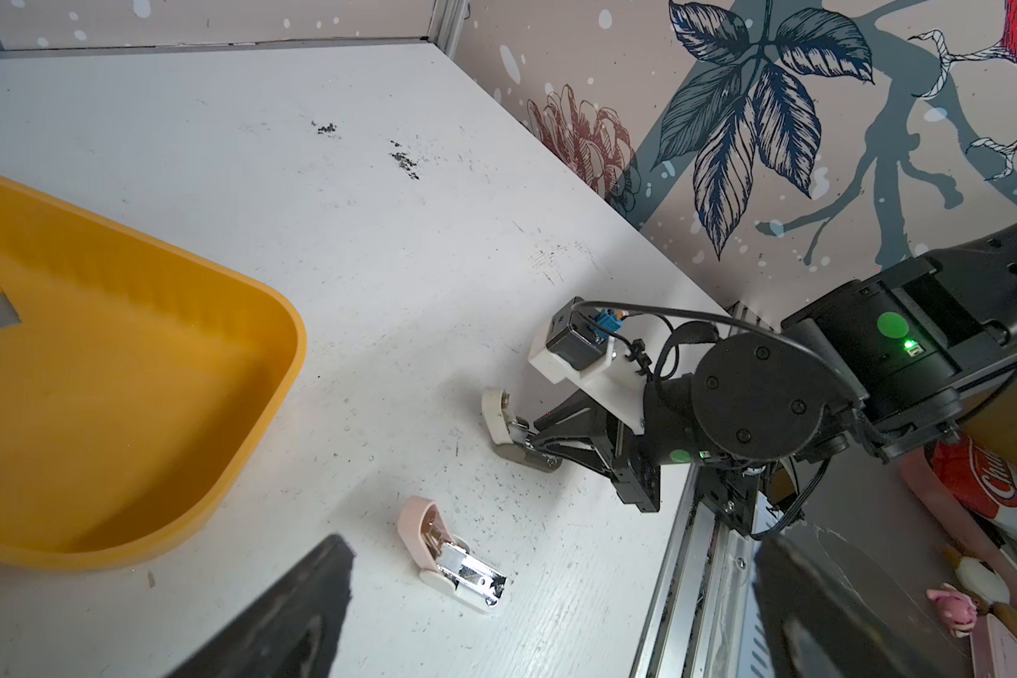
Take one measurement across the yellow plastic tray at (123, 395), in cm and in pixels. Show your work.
Actual size ≈ 18.4 cm
Opposite edges: (136, 231), (136, 561)
Size in the image = 561 - 231 = 330 px
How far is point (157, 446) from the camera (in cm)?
25.8
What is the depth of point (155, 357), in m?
0.282
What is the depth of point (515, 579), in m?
0.315
